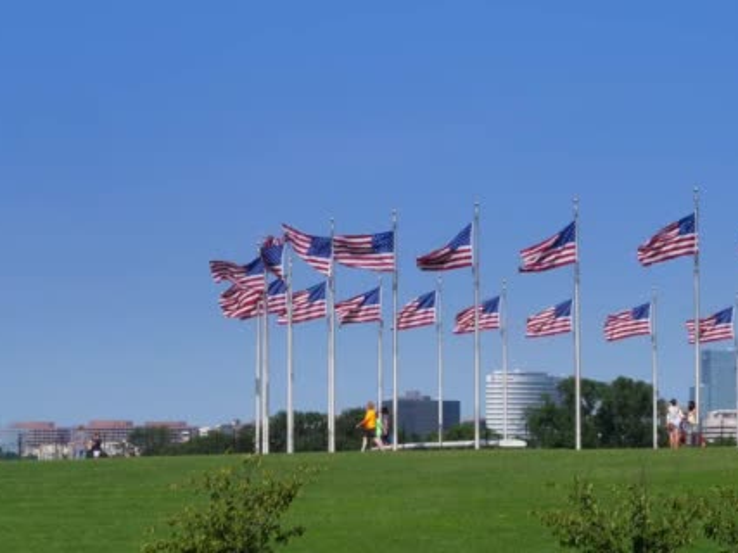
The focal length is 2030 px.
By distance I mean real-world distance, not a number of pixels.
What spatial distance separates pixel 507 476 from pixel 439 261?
22.4 m

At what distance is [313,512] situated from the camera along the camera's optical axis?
39.5 metres

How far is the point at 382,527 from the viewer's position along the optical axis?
36.6 metres

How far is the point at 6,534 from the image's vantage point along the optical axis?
37.3m

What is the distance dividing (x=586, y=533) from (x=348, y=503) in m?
14.0

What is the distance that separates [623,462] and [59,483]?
12.9 metres

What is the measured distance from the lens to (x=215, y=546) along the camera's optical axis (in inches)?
1075

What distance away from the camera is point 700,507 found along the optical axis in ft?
90.3

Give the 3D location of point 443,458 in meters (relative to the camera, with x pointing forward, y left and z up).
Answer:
(50.19, -1.83, -4.50)

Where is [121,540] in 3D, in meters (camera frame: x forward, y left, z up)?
(36.05, 4.36, -4.65)

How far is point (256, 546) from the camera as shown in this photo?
28091 millimetres

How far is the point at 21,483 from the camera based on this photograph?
47.2 meters

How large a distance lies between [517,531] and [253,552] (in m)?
9.16

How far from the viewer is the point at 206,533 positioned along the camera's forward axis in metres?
27.5

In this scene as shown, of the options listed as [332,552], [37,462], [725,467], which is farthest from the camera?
[37,462]

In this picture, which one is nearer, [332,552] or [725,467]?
[332,552]

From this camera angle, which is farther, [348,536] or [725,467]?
[725,467]

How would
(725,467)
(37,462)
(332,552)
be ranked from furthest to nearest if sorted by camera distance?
(37,462), (725,467), (332,552)

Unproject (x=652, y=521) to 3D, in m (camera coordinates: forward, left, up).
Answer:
(27.02, -3.78, -3.26)

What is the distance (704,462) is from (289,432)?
84.8ft

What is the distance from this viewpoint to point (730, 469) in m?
43.7

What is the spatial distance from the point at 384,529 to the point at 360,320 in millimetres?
34294
